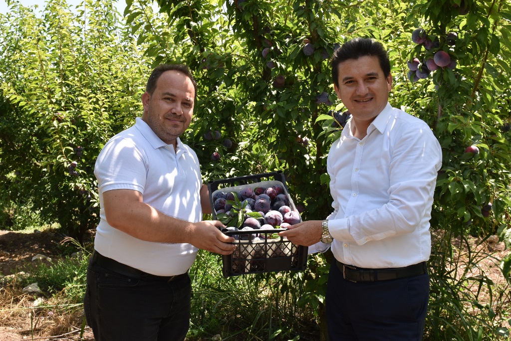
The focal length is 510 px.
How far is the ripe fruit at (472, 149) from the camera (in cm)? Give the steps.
Edges: (465, 149), (479, 151)
True span: about 5.3 cm
Span in the image = sqrt((479 - 465)^2 + (151 - 149)^2) = 14 px
Depth = focal length * true span / span in the image = 510 * 5.3 / 14 = 193.1 cm
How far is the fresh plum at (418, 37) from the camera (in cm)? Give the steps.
Edges: (419, 28), (419, 44)
True span: about 6.1 cm
Span in the image = 44 - 28 = 16 px
Depth = focal length * true span / span in the image = 510 * 6.1 / 16 = 194.4 cm
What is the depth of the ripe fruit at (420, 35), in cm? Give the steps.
Edges: (419, 28), (419, 44)
True span: about 6.1 cm
Span in the image = 44 - 28 = 16 px
Depth = focal length * true span / span in the image = 510 * 6.1 / 16 = 194.4 cm
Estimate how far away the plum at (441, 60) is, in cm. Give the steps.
Edges: (442, 50), (442, 67)
True span: about 6.5 cm
Span in the image = 67 - 50 = 17 px
Depth = focal length * true span / span in the image = 510 * 6.5 / 17 = 195.0 cm
